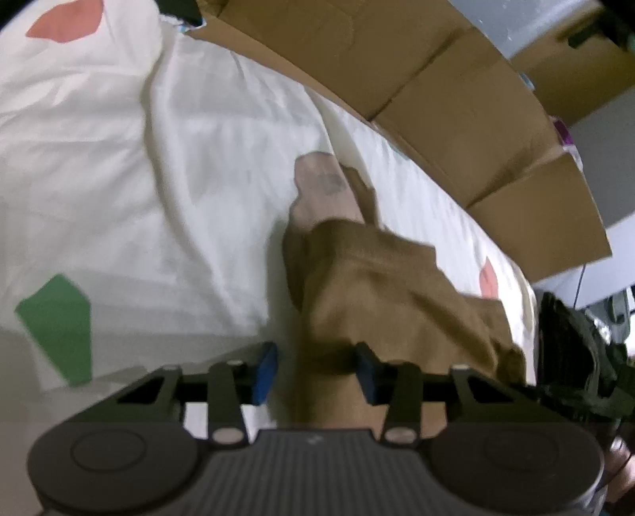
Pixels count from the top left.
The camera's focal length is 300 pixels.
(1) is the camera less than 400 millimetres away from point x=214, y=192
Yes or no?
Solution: Yes.
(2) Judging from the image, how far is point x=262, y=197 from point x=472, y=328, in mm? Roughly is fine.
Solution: 197 millimetres.
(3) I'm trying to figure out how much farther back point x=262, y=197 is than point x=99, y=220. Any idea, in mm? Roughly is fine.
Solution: 72 millimetres.
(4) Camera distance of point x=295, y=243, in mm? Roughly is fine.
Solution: 207 millimetres.
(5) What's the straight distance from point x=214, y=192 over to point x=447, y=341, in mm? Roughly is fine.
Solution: 208 millimetres.
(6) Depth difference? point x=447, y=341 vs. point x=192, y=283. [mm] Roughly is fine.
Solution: 52 millimetres.
